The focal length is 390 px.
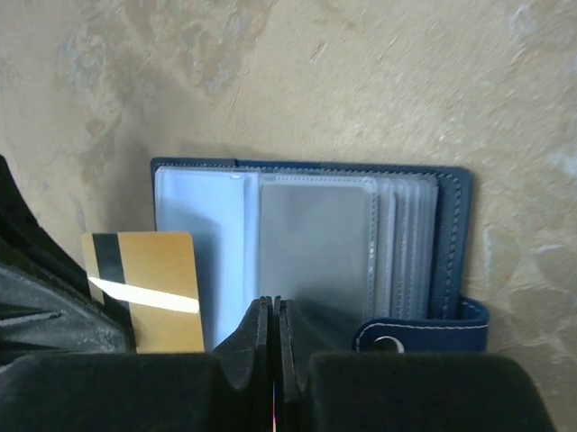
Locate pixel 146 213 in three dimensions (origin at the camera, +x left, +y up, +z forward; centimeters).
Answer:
(9.0, 0.1, 24.5)

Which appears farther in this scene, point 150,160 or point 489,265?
point 150,160

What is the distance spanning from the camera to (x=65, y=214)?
0.322 meters

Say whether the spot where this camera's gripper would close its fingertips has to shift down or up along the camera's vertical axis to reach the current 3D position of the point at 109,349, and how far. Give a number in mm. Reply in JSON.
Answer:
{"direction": "down", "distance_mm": 36}

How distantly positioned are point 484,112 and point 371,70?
0.143ft

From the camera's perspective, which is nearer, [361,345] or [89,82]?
[361,345]

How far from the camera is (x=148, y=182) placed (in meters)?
0.242

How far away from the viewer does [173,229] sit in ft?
0.645

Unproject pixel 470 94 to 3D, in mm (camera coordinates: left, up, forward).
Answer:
(-58, 39, 126)

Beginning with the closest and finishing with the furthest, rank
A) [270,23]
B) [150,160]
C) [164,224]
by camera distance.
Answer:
[270,23] < [164,224] < [150,160]

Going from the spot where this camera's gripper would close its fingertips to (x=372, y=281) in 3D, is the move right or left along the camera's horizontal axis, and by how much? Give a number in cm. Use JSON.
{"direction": "right", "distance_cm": 3.5}

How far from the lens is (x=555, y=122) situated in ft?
0.370

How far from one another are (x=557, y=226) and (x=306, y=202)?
3.18 inches

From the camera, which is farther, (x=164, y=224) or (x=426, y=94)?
(x=164, y=224)

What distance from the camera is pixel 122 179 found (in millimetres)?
260

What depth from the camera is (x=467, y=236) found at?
129 millimetres

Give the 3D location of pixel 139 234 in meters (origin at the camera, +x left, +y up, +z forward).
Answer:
(0.069, -0.009, 0.178)

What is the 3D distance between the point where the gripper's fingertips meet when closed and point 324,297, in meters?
0.019

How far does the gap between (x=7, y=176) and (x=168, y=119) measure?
8.9 cm

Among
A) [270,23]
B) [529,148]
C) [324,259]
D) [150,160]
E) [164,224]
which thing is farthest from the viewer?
[150,160]

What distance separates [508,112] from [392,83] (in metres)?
0.040

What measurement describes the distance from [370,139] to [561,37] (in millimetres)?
63

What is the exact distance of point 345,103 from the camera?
154 mm

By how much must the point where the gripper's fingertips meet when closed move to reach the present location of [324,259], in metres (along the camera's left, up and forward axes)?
(-0.018, 0.012, 0.002)

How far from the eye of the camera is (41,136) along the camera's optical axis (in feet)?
1.119

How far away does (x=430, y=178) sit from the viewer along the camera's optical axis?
0.431 feet

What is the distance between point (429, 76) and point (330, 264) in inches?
2.92
